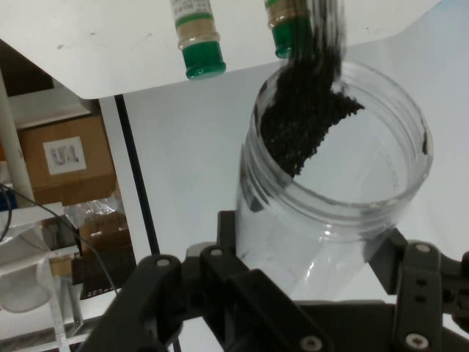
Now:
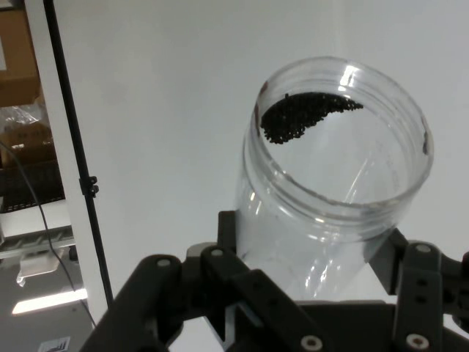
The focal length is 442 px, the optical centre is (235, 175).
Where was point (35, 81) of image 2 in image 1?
[111, 177]
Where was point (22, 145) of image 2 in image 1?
[99, 232]
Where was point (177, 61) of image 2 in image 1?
[238, 147]
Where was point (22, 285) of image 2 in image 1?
out of view
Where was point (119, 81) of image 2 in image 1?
[186, 170]
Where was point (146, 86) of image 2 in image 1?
[211, 172]
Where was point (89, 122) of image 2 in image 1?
[160, 210]
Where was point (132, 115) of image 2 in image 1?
[198, 200]
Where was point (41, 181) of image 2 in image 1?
[117, 266]
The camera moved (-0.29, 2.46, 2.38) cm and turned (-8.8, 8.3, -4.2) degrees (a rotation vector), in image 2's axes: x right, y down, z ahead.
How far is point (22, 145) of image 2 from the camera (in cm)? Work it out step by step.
Match in image 1: (99, 232)
Lens distortion: small
With the camera's turn undone = (99, 232) rotated by (8.8, -8.3, 4.2) degrees = (25, 152)
Shift in y = 152 - 145 = 7 px, too small to triangulate
Depth ≈ 164.9 cm
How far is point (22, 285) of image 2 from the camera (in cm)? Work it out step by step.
Match in image 1: out of view, so can't triangulate
Depth ≈ 328.4 cm
